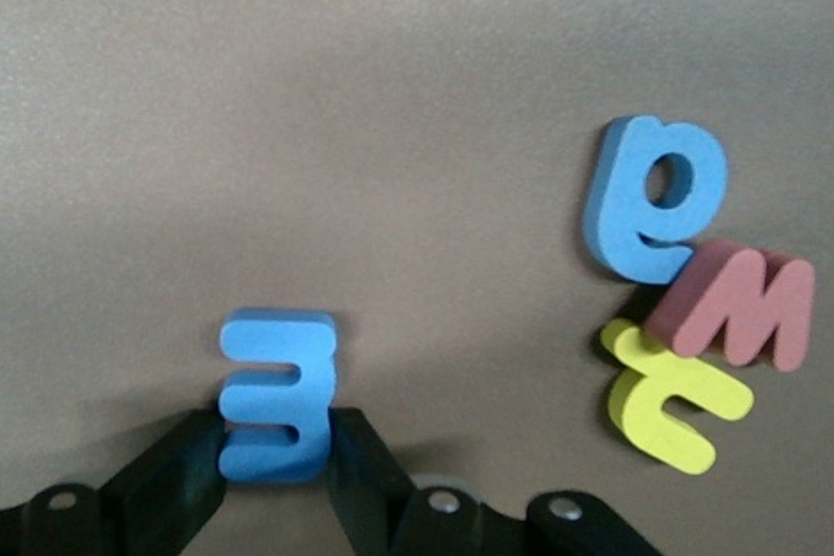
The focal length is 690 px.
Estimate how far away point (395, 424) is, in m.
0.151
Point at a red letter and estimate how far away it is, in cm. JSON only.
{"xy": [742, 307], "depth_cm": 13.5}
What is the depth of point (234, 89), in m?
0.139
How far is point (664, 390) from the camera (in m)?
0.144
